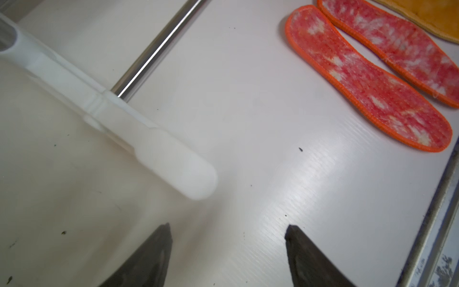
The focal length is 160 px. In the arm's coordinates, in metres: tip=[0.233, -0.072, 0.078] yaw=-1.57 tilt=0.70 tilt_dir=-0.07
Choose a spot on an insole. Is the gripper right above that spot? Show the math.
Insole: at (391, 104)
Going straight down, the gripper lands at: (225, 212)
Gap right in the picture ~ 0.206 m
Gap up in the picture ~ 0.115 m
Picture right, in the arm's axes = (cos(yaw), sin(yaw)) = (cos(-1.57), sin(-1.57)) = (0.001, -1.000)
Picture up, in the arm's axes = (-sin(yaw), cos(yaw)) = (1.000, 0.001)
Move = gap right * picture right + gap up * picture up = 0.206 * (0.001, -1.000) + 0.115 * (1.000, 0.001) = (0.115, -0.206) m
Goal = tip + move = (0.233, -0.072) + (0.115, -0.206) = (0.348, -0.278) m
Length of the move = sqrt(0.115**2 + (-0.206)**2) = 0.236 m
Lined up (within 0.02 m)? 0.236 >= 0.02, so no
